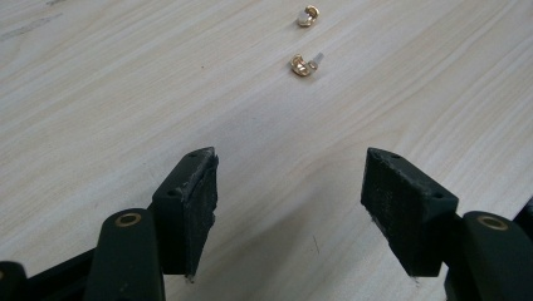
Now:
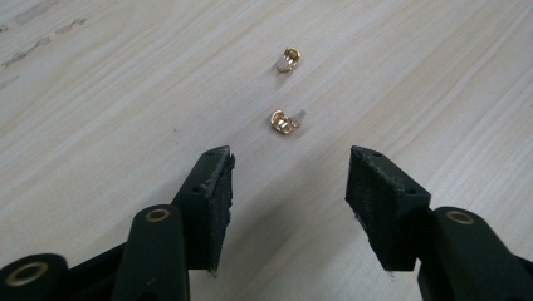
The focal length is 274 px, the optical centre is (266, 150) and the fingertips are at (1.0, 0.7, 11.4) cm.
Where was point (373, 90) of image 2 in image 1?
[383, 48]
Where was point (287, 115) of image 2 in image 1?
[305, 61]
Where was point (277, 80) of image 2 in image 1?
[296, 34]
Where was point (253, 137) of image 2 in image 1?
[273, 77]
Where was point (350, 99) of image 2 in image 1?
[362, 53]
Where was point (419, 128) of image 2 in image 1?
[424, 81]
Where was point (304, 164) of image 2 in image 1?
[319, 103]
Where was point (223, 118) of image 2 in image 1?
[246, 60]
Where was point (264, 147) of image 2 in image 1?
[283, 86]
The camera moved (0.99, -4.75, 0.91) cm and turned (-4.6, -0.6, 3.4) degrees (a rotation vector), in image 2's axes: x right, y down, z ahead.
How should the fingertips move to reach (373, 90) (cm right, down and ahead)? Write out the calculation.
In image 1: (383, 48)
Lens distortion: small
With the camera's turn undone = (383, 48) rotated by (4.6, 0.6, -3.4) degrees = (383, 14)
Shift in y = 14 - 90 = -76 px
Pixels from centre = 14 - 150 = -136 px
Depth = (focal length * move down - pixels from centre * move ahead) / shift = (274 * (-4.75) - (-136) * 0.91) / (-76) = (-1301.5 - (-123.76)) / (-76) = -1177.74 / (-76) = 15.5 cm
Right of the camera = (x - centre x) * depth / focal length = (373 - 266) * 15.5 / 274 = 6.1 cm
Down from the camera = (y - centre y) * depth / focal length = (90 - 150) * 15.5 / 274 = -3.4 cm
From the fingertips = (right, down, depth) - fingertips = (6.1, -3.4, 15.5) - (1.0, 0.7, 11.4) = (5.1, -4.1, 4.1) cm
Would closing now pinch that exact spot? no
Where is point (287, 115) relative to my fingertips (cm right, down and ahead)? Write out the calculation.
In image 1: (305, 61)
Lens distortion: small
With the camera's turn undone = (305, 61) rotated by (4.6, 0.6, -3.4) degrees = (303, 33)
Shift in y = 33 - 115 = -82 px
Pixels from centre = 33 - 150 = -117 px
Depth = (focal length * move down - pixels from centre * move ahead) / shift = (274 * (-4.75) - (-117) * 0.91) / (-82) = (-1301.5 - (-106.47)) / (-82) = -1195.03 / (-82) = 14.6 cm
Right of the camera = (x - centre x) * depth / focal length = (287 - 266) * 14.6 / 274 = 1.1 cm
Down from the camera = (y - centre y) * depth / focal length = (115 - 150) * 14.6 / 274 = -1.9 cm
From the fingertips = (right, down, depth) - fingertips = (1.1, -1.9, 14.6) - (1.0, 0.7, 11.4) = (0.1, -2.6, 3.2) cm
Would closing now pinch that exact spot? no
